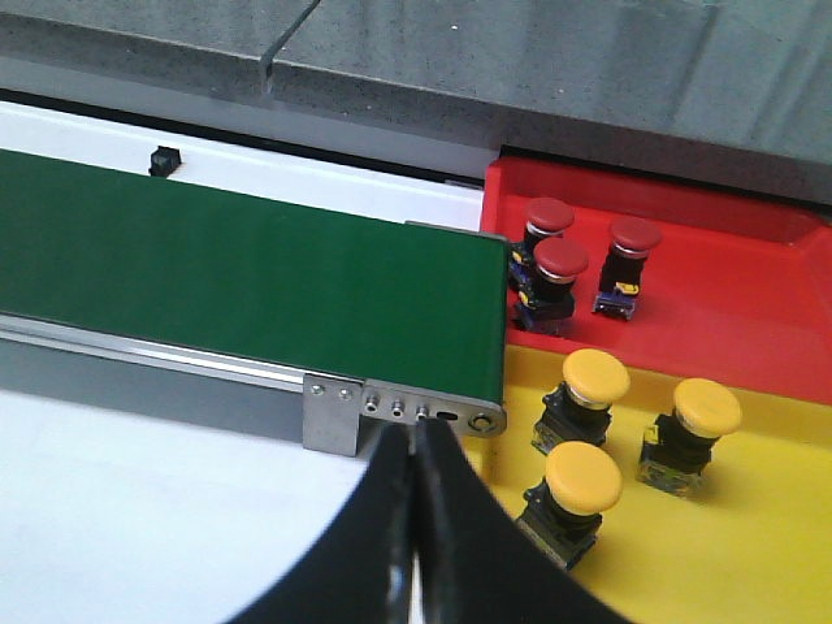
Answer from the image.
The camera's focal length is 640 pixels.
If you ran a tape measure from the lens to each object, which of the yellow button at (581, 475) or the round red mushroom-head button at (640, 234) would give the smaller reading? Answer: the yellow button
If this image were a map with north pointing up, which of the yellow button at (581, 475) or the round red mushroom-head button at (640, 234) would lie further north? Answer: the round red mushroom-head button
Which side edge, right or left, could the yellow tray at (735, 553) reach with the shorter sideways trip? Answer: right
Relative to the yellow button at (581, 475), is the camera's pointing error a leftward one? Answer: yes
